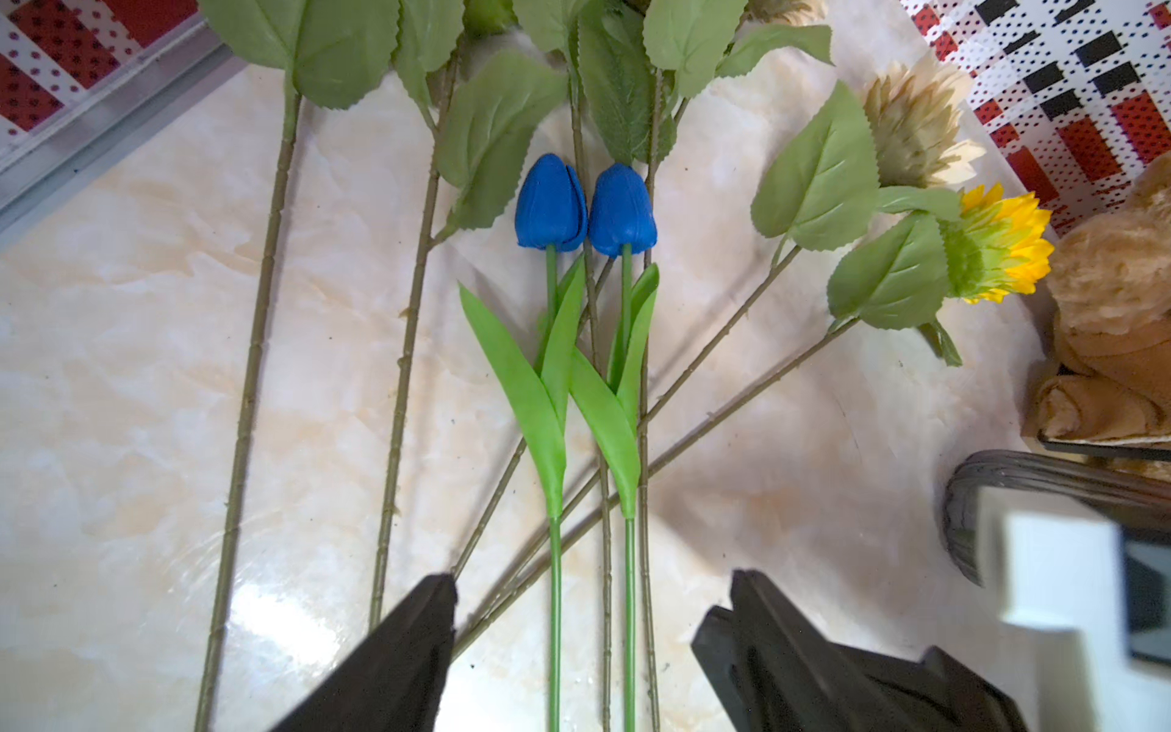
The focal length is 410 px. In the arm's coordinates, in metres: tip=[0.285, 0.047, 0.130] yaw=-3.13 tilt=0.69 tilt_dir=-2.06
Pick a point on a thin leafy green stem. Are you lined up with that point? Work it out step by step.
Thin leafy green stem: at (221, 606)
Going straight down, the gripper lands at: (503, 499)
Error right in the image ≈ -0.111 m
Error up in the image ≈ -0.031 m
Image right, in the arm's axes = (cos(yaw), sin(yaw)) = (cos(-3.13), sin(-3.13)) = (-1.000, -0.012)
Image up, in the arm's axes = (-sin(yaw), cos(yaw)) = (0.012, -1.000)
Move = error right × image right + error up × image up = -0.111 × (-1.000, -0.012) + (-0.031) × (0.012, -1.000) = (0.111, 0.032) m
Target = tip + move = (0.285, 0.047) + (0.111, 0.032) = (0.396, 0.079) m
Length of the move = √(0.111² + 0.032²) = 0.116 m
Lined up (within 0.02 m)? 0.116 ≥ 0.02, so no
